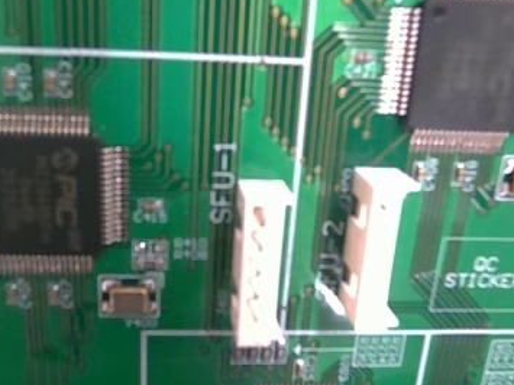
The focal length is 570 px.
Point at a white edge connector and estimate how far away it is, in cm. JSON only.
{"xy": [372, 235], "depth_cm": 4.5}
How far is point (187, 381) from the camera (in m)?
0.053
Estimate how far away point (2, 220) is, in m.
0.045
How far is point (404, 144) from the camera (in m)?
0.047
